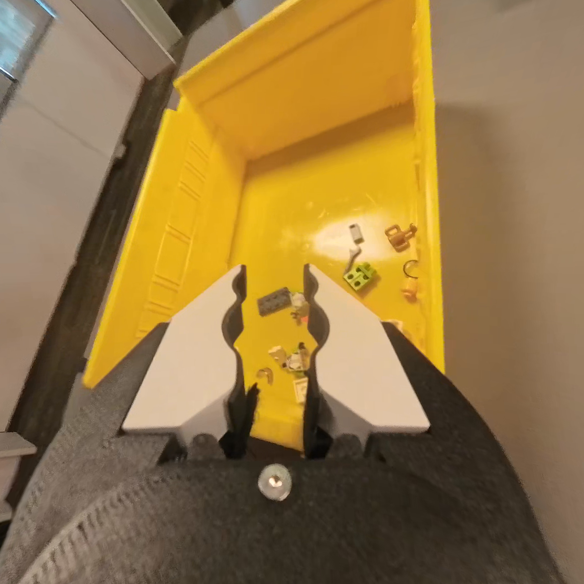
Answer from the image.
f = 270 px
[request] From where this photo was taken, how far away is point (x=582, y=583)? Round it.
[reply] ~12 centimeters.
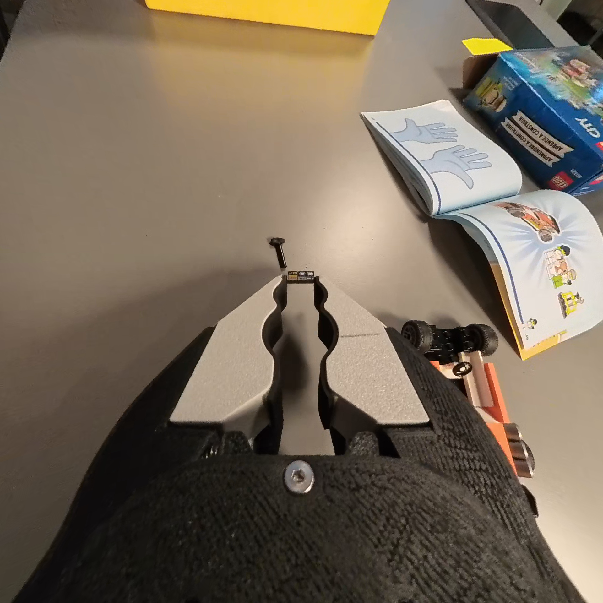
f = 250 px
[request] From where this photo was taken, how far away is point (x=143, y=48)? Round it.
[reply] ~24 centimeters.
